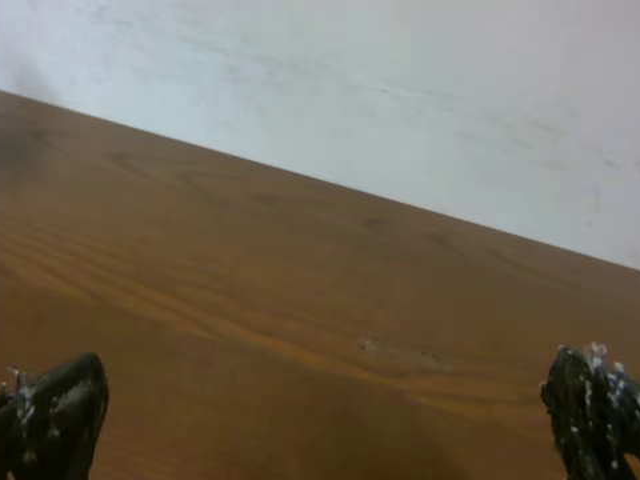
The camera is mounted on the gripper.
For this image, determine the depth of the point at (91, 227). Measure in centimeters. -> Approx. 41.4 centimetres
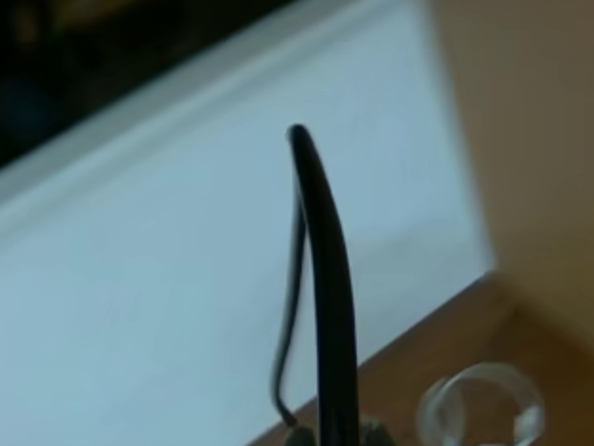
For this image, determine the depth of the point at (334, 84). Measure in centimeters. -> Approx. 54.0 centimetres
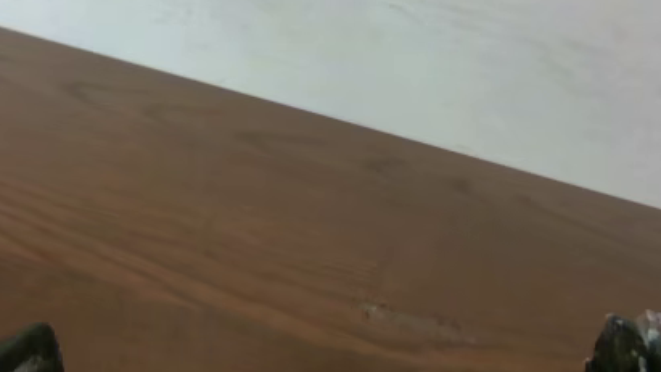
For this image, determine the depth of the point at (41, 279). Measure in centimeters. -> Approx. 31.8 centimetres
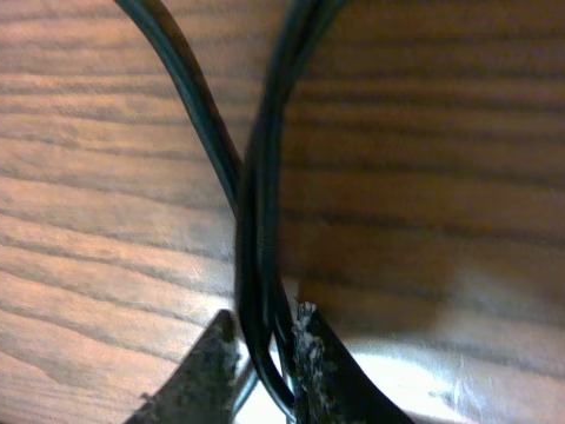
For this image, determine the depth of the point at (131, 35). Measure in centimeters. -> Approx. 8.8 centimetres
